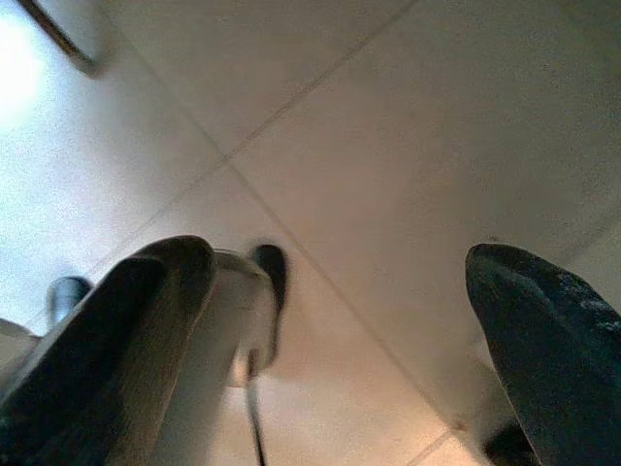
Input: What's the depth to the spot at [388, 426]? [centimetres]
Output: Approximately 63.3 centimetres.
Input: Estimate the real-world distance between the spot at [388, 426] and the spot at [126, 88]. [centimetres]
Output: Approximately 67.4 centimetres.
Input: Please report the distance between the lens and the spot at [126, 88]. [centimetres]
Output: Approximately 60.3 centimetres.
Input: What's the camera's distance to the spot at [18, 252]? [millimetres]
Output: Approximately 603 millimetres.
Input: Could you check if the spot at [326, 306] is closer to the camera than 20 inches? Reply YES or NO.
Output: NO.
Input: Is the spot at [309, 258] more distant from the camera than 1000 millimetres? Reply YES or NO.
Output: NO.
